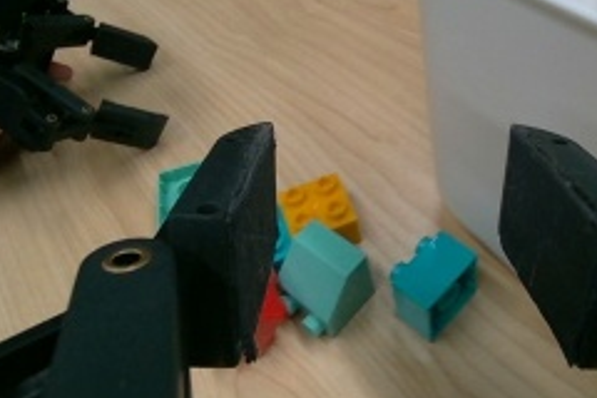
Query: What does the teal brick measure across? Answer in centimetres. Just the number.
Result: 4.0
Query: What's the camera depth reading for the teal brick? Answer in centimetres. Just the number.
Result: 20.9
